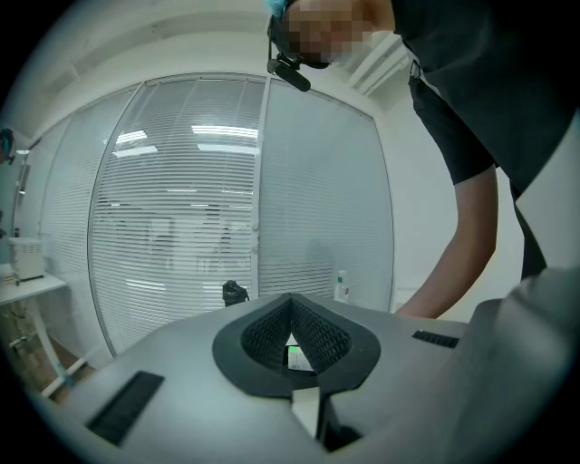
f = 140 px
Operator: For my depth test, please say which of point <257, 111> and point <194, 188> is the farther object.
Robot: point <257, 111>
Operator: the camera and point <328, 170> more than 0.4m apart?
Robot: yes
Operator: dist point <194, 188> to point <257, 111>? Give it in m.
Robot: 0.616m
